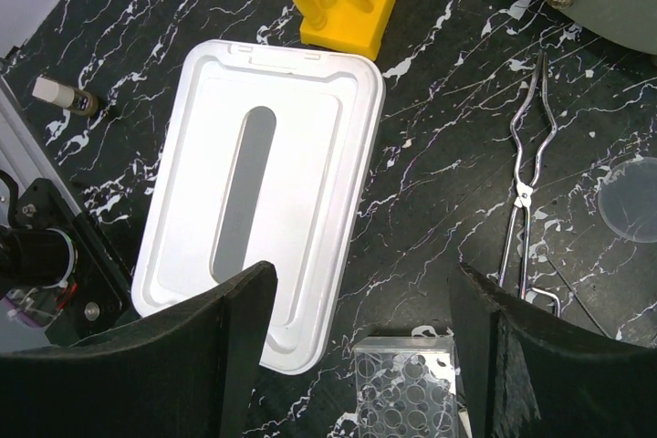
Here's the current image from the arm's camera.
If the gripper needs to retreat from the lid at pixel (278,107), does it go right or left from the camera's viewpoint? right
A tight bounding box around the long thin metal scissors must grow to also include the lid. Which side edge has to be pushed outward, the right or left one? left
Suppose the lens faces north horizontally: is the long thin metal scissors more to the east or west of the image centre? east
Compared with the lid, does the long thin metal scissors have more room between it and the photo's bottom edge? no
